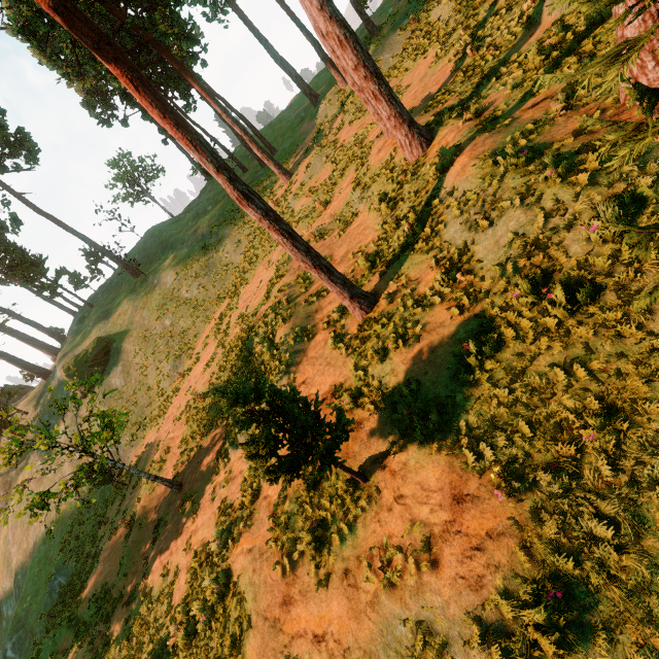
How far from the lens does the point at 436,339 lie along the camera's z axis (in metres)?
7.07

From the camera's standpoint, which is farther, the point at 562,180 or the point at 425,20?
the point at 425,20

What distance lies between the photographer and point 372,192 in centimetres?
1449

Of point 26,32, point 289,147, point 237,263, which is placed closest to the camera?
point 26,32

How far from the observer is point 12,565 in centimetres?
3306

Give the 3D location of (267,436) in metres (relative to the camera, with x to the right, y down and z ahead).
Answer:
(-1.10, 1.88, 5.80)

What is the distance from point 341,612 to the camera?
222 inches

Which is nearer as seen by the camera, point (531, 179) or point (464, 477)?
point (464, 477)

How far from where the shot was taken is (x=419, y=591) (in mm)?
4887

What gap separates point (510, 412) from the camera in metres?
5.28

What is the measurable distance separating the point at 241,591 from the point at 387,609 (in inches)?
163

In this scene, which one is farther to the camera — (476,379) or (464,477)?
(476,379)

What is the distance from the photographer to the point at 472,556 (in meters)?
4.60

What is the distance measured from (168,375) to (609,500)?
3052 cm

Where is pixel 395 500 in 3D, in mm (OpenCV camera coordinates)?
(1214, 3134, 6023)

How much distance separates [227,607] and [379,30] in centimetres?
3793

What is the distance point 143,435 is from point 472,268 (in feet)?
99.1

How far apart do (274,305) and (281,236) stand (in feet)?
21.2

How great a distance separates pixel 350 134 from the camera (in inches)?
852

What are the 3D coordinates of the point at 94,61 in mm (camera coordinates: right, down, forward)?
(-16479, -18787, 23078)

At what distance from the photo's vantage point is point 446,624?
4527mm

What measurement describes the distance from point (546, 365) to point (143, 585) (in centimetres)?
1745

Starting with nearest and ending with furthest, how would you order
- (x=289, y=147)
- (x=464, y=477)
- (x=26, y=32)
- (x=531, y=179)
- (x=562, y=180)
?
(x=464, y=477), (x=562, y=180), (x=531, y=179), (x=26, y=32), (x=289, y=147)
